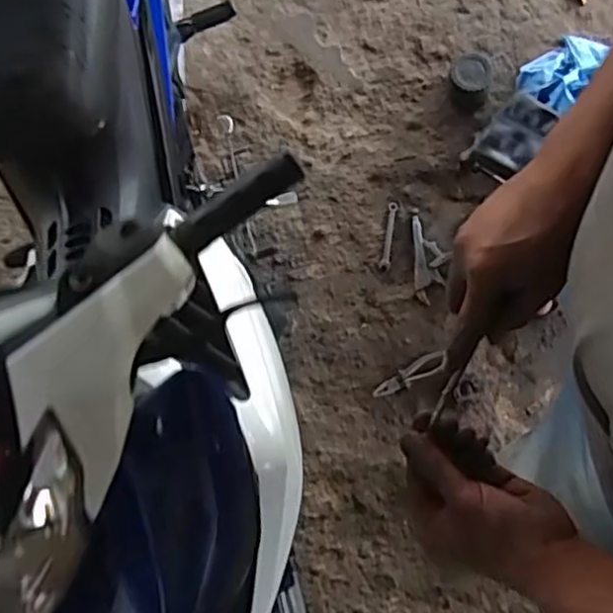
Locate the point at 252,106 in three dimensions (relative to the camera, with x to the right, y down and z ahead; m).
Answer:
(-0.123, -0.476, 1.590)

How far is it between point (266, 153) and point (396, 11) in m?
0.482

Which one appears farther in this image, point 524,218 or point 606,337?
point 524,218

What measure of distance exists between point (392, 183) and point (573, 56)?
513 millimetres

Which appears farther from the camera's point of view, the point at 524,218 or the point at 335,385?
the point at 335,385

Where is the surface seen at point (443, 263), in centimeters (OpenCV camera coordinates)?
(30.4, -9.8, 146.9)

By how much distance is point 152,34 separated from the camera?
3.764ft

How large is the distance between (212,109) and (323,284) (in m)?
0.499

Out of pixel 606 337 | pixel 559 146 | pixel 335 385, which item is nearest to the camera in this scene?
pixel 606 337

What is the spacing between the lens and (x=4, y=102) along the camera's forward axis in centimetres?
84.8

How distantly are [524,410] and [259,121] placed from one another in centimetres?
88.1

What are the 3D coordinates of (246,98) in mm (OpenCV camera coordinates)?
(-138, -496, 1595)

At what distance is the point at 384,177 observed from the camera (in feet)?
5.017

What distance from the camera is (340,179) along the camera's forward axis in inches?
60.62

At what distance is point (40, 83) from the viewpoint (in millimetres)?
857

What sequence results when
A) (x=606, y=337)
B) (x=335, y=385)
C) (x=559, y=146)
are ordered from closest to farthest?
(x=606, y=337) → (x=559, y=146) → (x=335, y=385)

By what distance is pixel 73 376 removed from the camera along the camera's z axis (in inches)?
19.35

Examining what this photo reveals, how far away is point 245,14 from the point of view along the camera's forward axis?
1620mm

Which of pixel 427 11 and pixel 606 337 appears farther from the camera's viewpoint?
pixel 427 11

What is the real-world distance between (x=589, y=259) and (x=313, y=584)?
46.32 inches

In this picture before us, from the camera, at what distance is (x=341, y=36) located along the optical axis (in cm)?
159.5

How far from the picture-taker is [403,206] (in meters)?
1.512

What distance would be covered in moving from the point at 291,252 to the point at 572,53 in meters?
0.792
